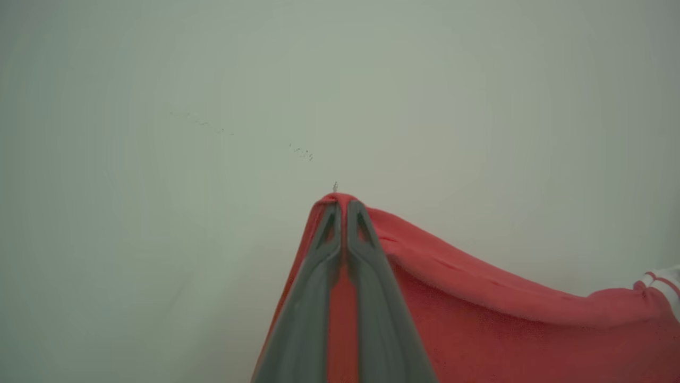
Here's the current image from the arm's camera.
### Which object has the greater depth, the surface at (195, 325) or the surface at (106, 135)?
The surface at (195, 325)

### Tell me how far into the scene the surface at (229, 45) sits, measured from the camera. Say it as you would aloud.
Nineteen centimetres

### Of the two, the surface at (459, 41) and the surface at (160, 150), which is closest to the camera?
The surface at (160, 150)

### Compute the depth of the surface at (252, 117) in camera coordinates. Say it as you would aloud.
Nineteen centimetres

